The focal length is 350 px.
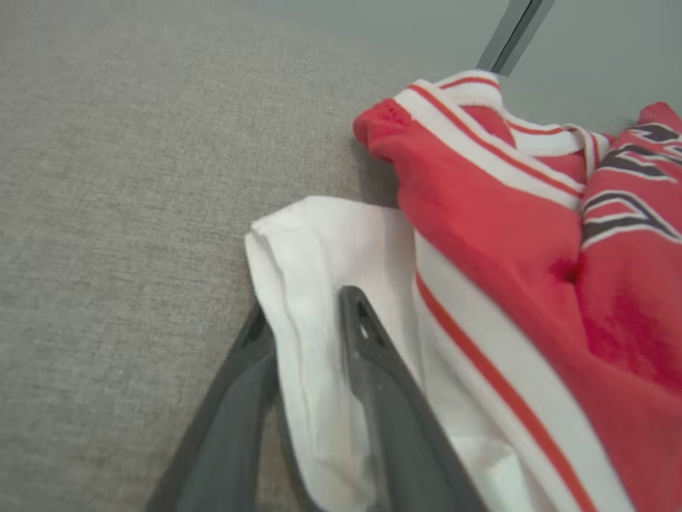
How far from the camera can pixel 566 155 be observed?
0.645 ft

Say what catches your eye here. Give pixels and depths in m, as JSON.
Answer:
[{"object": "garment", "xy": [612, 284], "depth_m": 0.100}]

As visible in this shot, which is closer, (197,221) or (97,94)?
(197,221)

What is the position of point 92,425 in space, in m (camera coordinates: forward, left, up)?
(0.073, 0.057, -0.039)

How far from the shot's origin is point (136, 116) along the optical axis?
0.140 meters

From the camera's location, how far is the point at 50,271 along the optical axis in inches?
3.59

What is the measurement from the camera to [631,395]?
77 millimetres

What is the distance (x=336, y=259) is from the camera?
0.351ft

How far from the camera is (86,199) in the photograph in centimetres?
10.8

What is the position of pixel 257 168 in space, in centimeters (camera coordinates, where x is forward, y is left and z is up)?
(13.7, 3.3, 3.4)

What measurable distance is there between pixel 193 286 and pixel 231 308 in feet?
0.044

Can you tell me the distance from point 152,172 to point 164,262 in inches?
1.61

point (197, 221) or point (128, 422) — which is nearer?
point (128, 422)

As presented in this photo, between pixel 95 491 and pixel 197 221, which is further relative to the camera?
pixel 197 221

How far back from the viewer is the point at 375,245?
114mm

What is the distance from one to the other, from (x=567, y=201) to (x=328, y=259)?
98 mm

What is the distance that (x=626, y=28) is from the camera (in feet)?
1.784

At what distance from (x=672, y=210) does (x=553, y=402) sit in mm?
102
